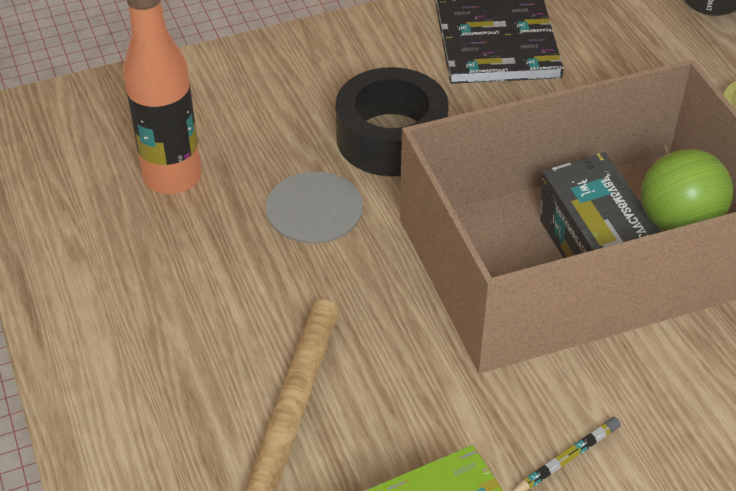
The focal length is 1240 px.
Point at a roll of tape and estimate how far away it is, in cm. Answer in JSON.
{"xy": [383, 100], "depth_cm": 130.9}
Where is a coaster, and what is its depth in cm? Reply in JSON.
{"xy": [314, 207], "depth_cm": 122.4}
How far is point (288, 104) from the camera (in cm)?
133.5
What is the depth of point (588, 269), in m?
1.034
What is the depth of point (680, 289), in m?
1.103
